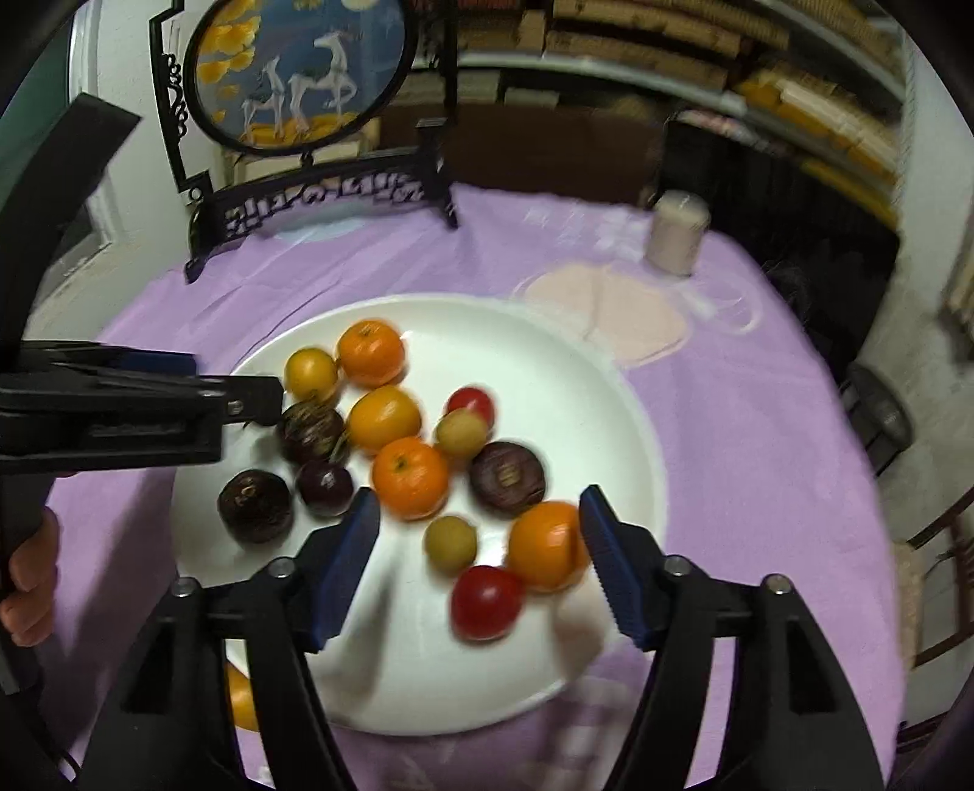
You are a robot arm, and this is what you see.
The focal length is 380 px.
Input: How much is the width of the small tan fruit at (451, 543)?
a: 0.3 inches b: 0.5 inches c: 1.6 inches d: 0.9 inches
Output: d: 0.9 inches
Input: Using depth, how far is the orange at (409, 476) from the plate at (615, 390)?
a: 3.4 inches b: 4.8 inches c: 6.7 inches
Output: b: 4.8 inches
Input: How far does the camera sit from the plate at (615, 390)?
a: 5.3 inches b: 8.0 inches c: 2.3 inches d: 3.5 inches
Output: b: 8.0 inches
